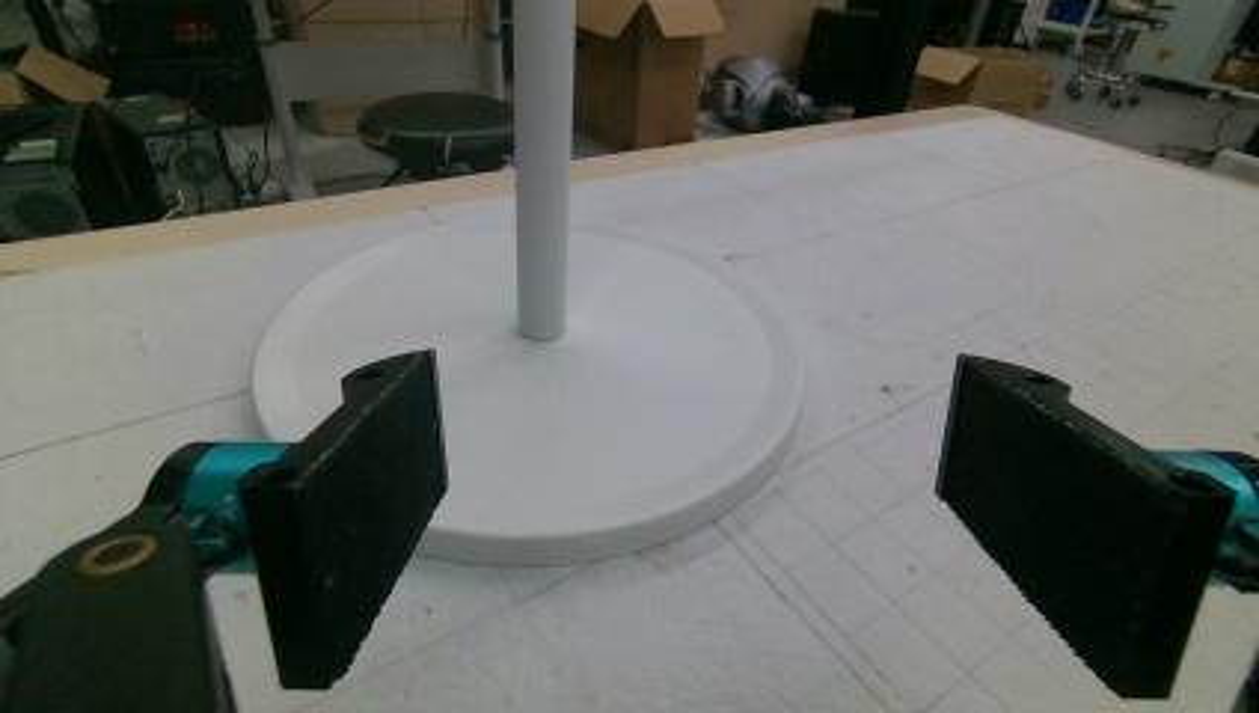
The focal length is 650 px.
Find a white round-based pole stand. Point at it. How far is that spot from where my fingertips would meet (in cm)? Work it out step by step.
Where the fingertips would meet: pixel (684, 399), depth ~ 11.4 cm
White round-based pole stand: pixel (622, 423), depth ~ 22.0 cm
Ahead = object depth - fingertip depth = 22.0 - 11.4 = 10.6 cm
Right of the fingertips ~ -1.2 cm
Down from the fingertips ~ 1.5 cm
Straight-line distance = sqrt(ahead**2 + right**2 + down**2) = sqrt(10.6**2 + (-1.2)**2 + 1.5**2) = 10.8 cm
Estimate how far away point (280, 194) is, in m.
1.700
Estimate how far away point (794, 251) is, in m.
0.360
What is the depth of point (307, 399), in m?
0.218
